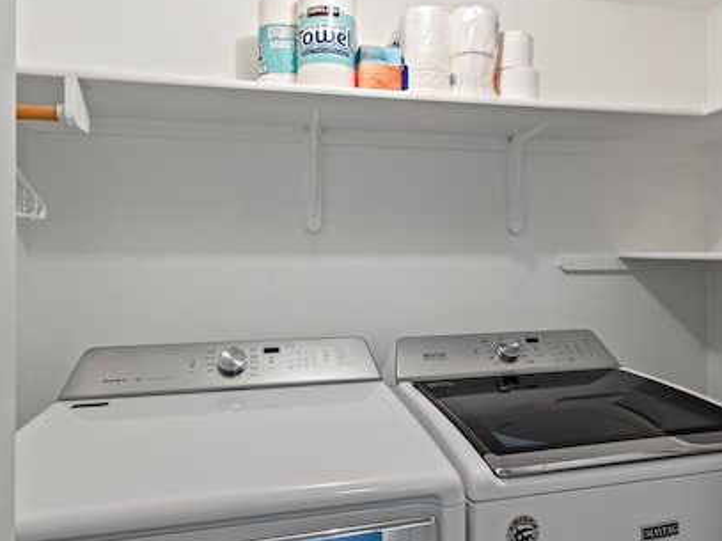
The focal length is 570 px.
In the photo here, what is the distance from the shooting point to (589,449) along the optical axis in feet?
3.64

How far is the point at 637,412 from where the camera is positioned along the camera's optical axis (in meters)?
1.33

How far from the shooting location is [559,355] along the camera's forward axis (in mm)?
1732

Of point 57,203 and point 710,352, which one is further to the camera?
point 710,352

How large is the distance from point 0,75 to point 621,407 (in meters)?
1.36

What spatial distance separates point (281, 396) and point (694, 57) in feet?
6.00

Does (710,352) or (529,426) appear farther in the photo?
(710,352)

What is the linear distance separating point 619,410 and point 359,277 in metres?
0.85

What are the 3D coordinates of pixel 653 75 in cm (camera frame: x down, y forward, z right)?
(-69, 194, 103)

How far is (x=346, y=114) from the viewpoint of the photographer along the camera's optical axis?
1589 mm

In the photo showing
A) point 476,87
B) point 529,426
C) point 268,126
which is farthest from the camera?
point 268,126

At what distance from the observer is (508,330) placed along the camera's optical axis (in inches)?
75.4

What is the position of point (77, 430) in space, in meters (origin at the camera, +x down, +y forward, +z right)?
(0.33, 1.23, -0.58)

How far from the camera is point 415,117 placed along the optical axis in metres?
1.61

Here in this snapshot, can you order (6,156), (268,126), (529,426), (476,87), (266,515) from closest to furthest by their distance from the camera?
(6,156) → (266,515) → (529,426) → (476,87) → (268,126)

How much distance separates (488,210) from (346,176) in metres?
0.49

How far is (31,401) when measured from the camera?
1681 millimetres

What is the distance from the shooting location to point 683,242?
202 centimetres

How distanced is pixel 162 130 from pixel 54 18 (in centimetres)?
40

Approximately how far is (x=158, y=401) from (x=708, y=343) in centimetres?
187

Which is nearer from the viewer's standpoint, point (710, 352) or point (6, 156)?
point (6, 156)

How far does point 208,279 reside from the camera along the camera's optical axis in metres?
1.76

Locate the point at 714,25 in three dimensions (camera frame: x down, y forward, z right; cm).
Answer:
(-86, 193, 125)
